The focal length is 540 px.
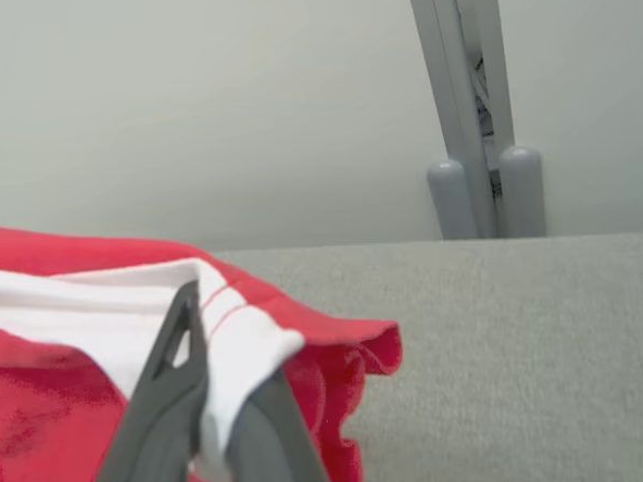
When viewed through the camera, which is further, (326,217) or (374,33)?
(326,217)

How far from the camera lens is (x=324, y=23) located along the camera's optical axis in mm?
542

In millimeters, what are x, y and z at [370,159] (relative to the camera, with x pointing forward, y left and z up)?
(645, -54, 94)

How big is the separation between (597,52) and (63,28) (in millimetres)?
558

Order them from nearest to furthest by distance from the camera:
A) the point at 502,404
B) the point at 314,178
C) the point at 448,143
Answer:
the point at 502,404 → the point at 448,143 → the point at 314,178

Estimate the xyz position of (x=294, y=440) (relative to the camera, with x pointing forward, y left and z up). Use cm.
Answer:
(6.7, 0.3, -2.5)

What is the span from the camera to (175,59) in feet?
1.971

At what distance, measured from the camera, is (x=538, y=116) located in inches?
22.86

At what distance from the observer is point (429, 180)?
63.6 cm

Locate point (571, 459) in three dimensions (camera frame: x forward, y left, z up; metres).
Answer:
(0.248, -0.103, -0.093)

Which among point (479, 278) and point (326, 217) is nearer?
point (479, 278)

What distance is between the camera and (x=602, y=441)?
252 millimetres

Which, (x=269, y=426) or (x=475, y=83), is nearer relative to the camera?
(x=269, y=426)

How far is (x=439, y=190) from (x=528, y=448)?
410 mm

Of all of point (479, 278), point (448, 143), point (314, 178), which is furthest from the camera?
point (314, 178)

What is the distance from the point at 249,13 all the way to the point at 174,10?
86 mm

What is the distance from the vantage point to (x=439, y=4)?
1.698 feet

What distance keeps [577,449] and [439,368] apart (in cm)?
7.1

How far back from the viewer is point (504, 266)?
34.9cm

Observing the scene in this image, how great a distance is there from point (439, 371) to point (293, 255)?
158mm

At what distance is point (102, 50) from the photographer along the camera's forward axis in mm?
613

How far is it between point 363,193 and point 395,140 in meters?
0.087

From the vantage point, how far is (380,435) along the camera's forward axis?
10.91 inches
